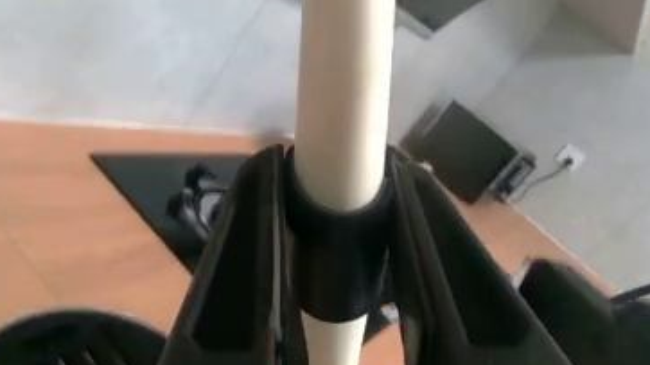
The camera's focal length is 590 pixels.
Q: Point (613,137): less than 1 m from camera?
A: no
Q: Which is nearer to the camera, would you say: point (20,198) or point (505,150)?
A: point (20,198)
Q: Would you say point (144,175) or point (507,80) is farther from the camera?
A: point (507,80)
Q: Point (415,92) — depth, in meters? A rough figure will do. Just the number.
A: 1.6
Q: Let me know the depth of point (194,112). (Unit: meters) A rough figure will do. Just the number.
A: 1.0
